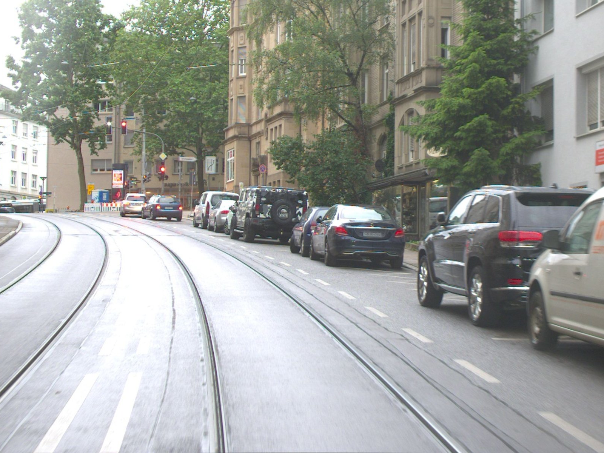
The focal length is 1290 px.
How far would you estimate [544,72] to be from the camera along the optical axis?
125 feet

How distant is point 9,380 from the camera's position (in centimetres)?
1147

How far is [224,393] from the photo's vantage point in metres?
10.5

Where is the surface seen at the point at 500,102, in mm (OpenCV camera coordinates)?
(5738, -3553, 37371)

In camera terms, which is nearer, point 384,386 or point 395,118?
point 384,386

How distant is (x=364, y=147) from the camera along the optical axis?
51.6 metres

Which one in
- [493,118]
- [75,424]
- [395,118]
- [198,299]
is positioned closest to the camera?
[75,424]

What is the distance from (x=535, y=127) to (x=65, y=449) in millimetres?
31204

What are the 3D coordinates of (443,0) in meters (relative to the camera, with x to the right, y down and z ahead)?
(5.13, -8.10, 46.82)

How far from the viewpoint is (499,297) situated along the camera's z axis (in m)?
15.7

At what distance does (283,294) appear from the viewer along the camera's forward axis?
20.8m

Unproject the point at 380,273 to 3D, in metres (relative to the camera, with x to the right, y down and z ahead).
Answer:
(1.67, 0.98, 27.46)

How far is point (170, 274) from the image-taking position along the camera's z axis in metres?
25.6

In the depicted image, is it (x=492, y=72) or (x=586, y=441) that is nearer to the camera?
(x=586, y=441)

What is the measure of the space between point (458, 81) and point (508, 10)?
2.61 m

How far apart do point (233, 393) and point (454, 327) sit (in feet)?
20.0

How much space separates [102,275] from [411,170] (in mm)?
25709

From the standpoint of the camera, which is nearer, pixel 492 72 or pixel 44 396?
pixel 44 396

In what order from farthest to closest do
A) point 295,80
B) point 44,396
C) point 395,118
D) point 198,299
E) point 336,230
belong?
point 395,118 → point 295,80 → point 336,230 → point 198,299 → point 44,396

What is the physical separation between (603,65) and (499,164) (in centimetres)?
423

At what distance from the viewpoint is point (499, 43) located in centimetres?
3751

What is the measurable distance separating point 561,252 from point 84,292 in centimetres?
1067

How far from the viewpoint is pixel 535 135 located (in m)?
36.2
